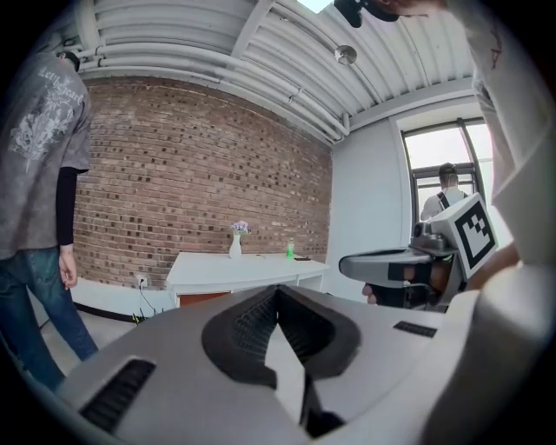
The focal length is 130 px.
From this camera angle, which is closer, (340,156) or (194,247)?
(194,247)

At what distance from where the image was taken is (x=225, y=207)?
1201 millimetres

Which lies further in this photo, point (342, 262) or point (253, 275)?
point (253, 275)

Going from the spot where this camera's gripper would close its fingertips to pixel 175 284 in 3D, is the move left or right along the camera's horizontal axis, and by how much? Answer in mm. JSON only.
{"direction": "left", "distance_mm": 525}

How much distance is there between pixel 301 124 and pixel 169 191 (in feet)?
6.25

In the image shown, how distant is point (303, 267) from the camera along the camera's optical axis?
1.04 m

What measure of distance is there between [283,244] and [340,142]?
2.01m

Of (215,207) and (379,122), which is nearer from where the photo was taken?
(215,207)

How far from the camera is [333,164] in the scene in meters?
2.09

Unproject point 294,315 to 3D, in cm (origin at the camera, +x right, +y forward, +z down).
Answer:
(1.1, 8.2, 6.6)

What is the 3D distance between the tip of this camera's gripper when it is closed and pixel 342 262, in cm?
8.3

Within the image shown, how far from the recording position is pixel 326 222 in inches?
78.86

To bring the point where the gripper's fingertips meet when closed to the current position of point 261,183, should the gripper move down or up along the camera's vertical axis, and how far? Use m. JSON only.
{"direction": "up", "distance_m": 0.471}

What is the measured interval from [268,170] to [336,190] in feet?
3.95

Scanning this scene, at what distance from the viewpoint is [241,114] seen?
123.6 centimetres

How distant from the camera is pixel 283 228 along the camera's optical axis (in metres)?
1.57

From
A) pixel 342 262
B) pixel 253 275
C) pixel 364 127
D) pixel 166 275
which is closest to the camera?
pixel 342 262

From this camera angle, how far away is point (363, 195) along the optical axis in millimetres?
1642

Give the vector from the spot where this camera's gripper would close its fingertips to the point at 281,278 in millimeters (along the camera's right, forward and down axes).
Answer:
(10, 785, 352)

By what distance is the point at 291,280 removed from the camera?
3.143ft

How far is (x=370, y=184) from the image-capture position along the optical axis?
1.56 m

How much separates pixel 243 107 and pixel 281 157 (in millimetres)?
784

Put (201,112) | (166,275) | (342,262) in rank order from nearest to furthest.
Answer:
1. (342,262)
2. (166,275)
3. (201,112)

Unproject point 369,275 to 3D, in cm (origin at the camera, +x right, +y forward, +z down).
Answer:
(10.1, 12.3, 5.9)

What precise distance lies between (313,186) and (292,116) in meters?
1.02

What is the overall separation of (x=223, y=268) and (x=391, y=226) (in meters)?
1.81

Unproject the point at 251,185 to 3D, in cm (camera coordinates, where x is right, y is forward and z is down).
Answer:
(-28.4, 134.0, -38.4)
